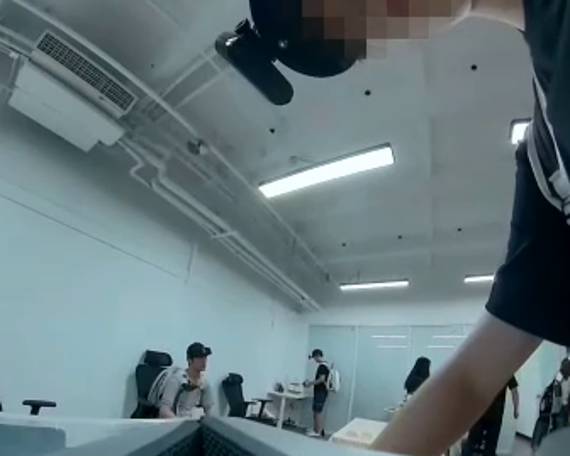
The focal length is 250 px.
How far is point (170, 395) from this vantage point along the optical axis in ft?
5.339

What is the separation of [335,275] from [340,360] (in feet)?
6.065

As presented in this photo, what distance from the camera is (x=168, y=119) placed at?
7.977 ft

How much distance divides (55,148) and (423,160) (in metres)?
4.021

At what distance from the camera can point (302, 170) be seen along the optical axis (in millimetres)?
2311

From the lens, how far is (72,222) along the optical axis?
1.818 metres

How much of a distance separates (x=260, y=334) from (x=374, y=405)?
272.2 centimetres

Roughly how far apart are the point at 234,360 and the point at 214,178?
262.1cm

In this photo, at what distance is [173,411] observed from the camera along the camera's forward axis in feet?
5.177

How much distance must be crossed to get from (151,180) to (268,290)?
3.117m

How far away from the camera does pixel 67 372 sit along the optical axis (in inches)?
54.27

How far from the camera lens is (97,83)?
1523 mm

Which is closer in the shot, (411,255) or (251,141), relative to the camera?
(251,141)

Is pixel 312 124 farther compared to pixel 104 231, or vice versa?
pixel 312 124

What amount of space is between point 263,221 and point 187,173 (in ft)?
5.520

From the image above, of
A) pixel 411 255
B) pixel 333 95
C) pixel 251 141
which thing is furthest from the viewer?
pixel 411 255

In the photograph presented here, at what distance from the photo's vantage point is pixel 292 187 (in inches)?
96.60

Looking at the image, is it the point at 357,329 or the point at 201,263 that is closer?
the point at 201,263

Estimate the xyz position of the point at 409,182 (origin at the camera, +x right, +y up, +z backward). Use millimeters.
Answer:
(1689, 649, -3624)

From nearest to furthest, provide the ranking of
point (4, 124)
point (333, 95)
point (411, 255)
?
point (4, 124), point (333, 95), point (411, 255)

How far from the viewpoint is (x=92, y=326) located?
5.666 ft

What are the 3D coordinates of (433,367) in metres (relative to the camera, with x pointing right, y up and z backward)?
(2.997, -2.416, -4.426)

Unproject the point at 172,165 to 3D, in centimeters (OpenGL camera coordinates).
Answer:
(-116.0, 72.1, -260.4)
